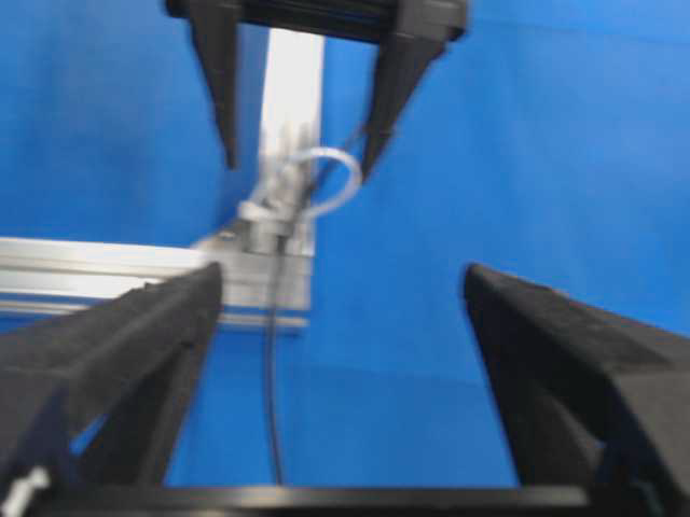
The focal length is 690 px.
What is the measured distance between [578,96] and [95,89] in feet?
1.030

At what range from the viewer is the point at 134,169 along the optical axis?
382 millimetres

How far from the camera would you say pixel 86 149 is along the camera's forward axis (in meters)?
0.386

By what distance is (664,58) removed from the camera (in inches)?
19.70

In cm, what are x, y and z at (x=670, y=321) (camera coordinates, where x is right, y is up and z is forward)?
(18.5, -3.7, 37.5)

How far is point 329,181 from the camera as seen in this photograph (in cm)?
39.6

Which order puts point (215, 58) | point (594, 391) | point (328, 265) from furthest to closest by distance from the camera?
1. point (328, 265)
2. point (215, 58)
3. point (594, 391)

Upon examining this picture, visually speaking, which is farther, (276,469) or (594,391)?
(276,469)

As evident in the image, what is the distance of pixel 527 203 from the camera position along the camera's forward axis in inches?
16.05

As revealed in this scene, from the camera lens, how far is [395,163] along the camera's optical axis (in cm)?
41.1

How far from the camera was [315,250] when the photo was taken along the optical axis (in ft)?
1.211

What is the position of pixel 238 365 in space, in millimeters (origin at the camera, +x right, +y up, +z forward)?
(-45, -53, 327)

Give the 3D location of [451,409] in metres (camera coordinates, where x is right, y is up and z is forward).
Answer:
(0.057, -0.075, 0.330)

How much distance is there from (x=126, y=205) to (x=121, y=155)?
35 millimetres

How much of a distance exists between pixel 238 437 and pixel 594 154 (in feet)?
0.936

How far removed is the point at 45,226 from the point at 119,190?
1.68 inches

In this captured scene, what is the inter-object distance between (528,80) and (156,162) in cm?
25.5

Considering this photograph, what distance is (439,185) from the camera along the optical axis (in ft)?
1.332

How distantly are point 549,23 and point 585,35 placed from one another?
2.8 centimetres

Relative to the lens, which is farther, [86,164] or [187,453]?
[86,164]

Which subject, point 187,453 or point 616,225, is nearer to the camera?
point 187,453

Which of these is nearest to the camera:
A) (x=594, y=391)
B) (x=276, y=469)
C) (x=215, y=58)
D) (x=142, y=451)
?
(x=594, y=391)

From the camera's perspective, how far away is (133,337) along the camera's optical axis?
100 mm
